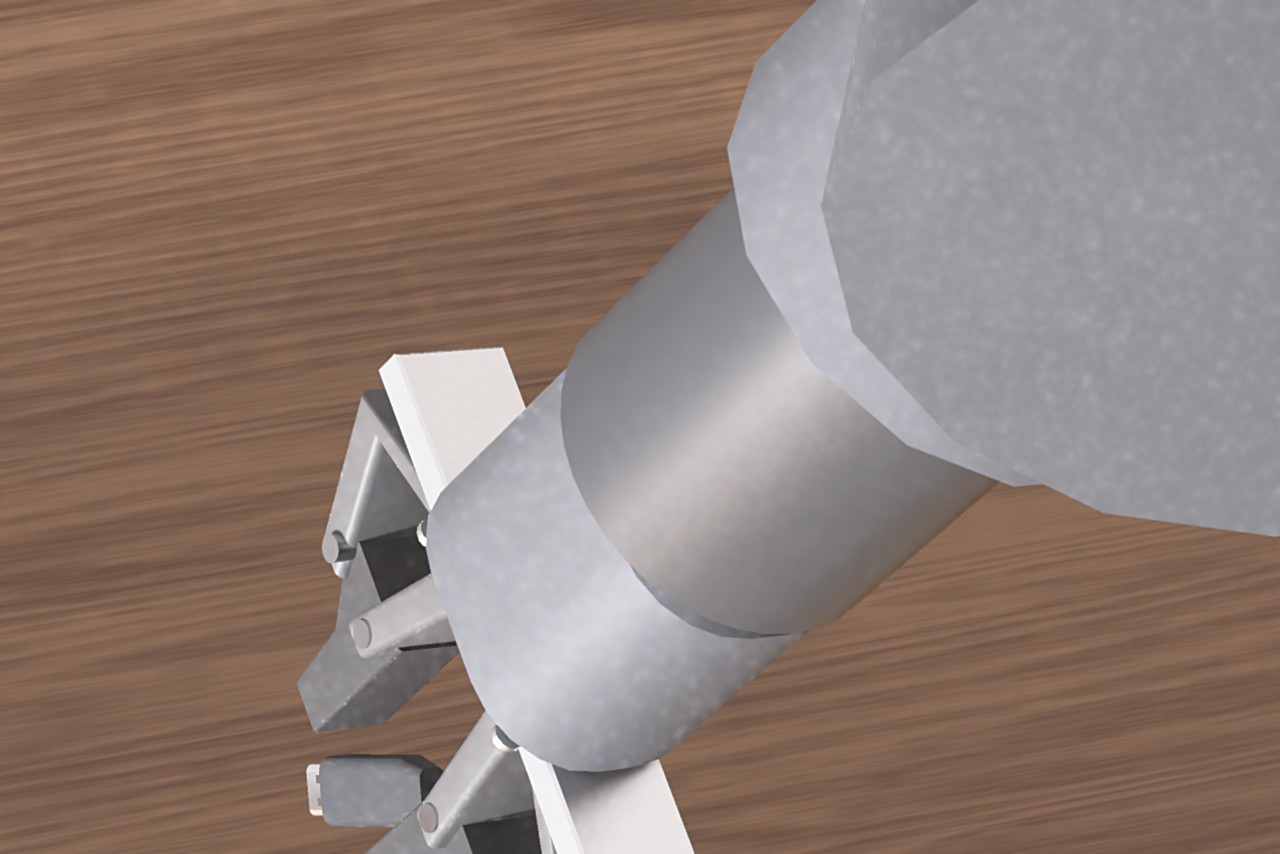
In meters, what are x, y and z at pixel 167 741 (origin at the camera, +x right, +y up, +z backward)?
(-0.187, -0.124, -2.216)

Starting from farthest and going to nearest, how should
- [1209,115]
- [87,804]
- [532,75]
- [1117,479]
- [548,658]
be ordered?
1. [532,75]
2. [87,804]
3. [548,658]
4. [1117,479]
5. [1209,115]

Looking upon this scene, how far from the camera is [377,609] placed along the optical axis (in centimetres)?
86.7

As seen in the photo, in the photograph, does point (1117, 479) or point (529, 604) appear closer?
point (1117, 479)

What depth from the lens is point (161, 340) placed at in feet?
7.76

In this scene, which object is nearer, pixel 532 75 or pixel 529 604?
pixel 529 604

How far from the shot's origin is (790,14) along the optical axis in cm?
250.7

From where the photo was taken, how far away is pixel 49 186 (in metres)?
2.43

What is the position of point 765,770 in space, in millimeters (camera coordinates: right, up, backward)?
(49, -135, -2207)

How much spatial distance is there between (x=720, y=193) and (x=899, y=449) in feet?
5.49

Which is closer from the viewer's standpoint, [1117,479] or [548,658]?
[1117,479]

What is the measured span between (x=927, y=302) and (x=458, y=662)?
5.113ft

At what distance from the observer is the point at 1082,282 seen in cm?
68.7

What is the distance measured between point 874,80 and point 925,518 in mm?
121

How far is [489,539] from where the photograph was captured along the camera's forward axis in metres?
0.82

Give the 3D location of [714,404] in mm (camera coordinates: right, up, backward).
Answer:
(10, 3, -769)

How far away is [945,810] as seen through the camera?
2.19 metres

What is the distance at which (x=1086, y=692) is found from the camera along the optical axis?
223.6cm

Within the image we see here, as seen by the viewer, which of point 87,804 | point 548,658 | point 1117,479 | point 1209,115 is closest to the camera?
point 1209,115

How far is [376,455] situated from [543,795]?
0.07m

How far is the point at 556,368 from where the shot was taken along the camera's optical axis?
2356mm

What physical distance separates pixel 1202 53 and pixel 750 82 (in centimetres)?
11.4

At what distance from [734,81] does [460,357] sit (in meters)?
1.62
